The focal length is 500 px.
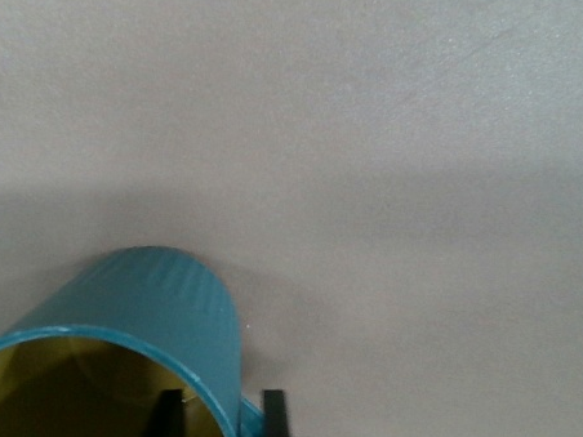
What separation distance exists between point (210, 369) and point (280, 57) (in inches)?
4.94

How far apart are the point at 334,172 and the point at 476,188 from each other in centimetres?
6.0

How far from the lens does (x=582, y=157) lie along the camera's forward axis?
215 millimetres

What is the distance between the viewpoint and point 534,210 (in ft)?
0.711

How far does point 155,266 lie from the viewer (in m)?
0.178

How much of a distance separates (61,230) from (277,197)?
9.3 centimetres

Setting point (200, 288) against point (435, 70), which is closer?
point (200, 288)

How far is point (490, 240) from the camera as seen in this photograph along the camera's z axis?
21.8 centimetres

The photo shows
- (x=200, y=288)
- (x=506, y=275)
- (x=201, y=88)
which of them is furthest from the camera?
(x=506, y=275)

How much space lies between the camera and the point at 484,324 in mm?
223

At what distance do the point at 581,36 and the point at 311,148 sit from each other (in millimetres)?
115

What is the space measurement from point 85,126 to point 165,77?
3.8 cm

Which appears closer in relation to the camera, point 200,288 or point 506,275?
point 200,288

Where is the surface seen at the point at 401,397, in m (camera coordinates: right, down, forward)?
(0.050, 0.081, 0.226)

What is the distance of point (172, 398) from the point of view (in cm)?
14.8

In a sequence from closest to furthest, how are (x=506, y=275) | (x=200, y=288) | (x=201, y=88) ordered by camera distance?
(x=200, y=288), (x=201, y=88), (x=506, y=275)

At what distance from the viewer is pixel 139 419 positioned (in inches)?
7.95

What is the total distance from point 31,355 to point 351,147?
0.485 feet

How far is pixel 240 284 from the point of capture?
0.698 feet

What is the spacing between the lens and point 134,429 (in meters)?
0.196

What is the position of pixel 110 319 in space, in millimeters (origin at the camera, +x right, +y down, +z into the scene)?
(-48, 27, 129)

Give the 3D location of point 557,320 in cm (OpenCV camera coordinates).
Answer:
(11.6, 4.5, 22.5)

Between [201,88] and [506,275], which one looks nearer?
[201,88]
